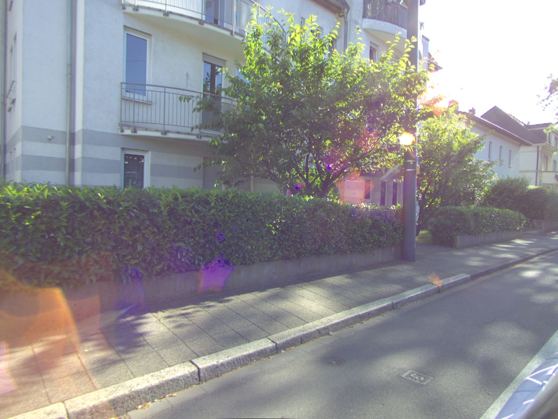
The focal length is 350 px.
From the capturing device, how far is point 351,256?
7.12m

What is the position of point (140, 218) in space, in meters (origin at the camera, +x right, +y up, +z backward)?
(-1.64, -0.10, -4.01)

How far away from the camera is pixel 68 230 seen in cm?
356

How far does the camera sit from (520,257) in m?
9.80

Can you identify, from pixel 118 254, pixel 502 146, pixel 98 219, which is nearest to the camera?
pixel 98 219

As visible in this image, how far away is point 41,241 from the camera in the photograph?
11.2 feet

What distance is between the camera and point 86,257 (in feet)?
11.8

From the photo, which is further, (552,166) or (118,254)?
(552,166)

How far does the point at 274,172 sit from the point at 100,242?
4876mm

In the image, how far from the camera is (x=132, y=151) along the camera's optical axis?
8.26 metres

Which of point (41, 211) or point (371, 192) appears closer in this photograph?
point (41, 211)

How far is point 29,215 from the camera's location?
3.25 meters

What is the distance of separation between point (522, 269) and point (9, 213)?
32.5 ft

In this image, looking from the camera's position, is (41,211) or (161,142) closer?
(41,211)

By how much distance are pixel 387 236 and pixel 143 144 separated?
6.17m

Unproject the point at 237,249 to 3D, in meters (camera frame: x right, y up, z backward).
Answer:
(-0.61, -0.56, -5.07)

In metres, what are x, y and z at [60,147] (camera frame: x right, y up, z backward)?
(-5.10, 1.40, -7.79)

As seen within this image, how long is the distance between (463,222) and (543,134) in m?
37.8

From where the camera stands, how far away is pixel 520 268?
8654 mm

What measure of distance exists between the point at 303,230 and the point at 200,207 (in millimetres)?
2005

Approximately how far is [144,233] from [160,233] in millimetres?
217

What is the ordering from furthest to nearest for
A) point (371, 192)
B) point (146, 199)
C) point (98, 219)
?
1. point (371, 192)
2. point (146, 199)
3. point (98, 219)

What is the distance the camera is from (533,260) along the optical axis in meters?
9.91
